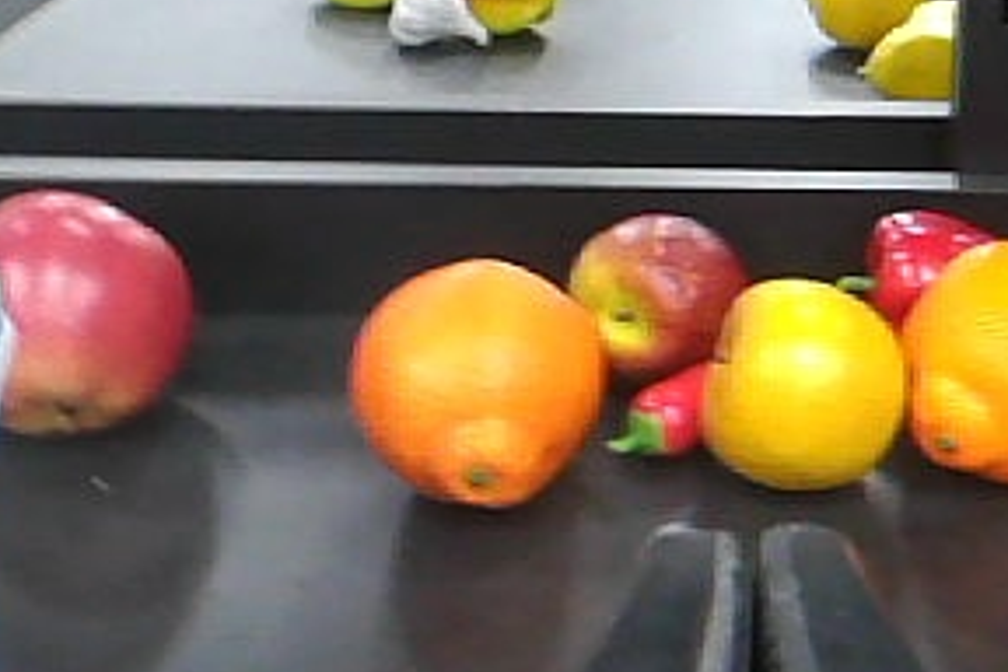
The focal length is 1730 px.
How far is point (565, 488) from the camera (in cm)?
69.4
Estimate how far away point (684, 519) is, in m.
0.674
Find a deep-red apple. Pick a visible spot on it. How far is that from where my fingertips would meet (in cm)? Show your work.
Where the fingertips would meet: at (749, 660), depth ~ 12.0 cm
Deep-red apple: at (96, 288), depth ~ 69.0 cm
Ahead = object depth - fingertip depth = 69.0 - 12.0 = 57.0 cm
Right of the fingertips ~ -25.9 cm
Down from the fingertips ~ -0.6 cm
Straight-line distance = sqrt(ahead**2 + right**2 + down**2) = sqrt(57.0**2 + (-25.9)**2 + (-0.6)**2) = 62.6 cm
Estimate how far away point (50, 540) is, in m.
0.648
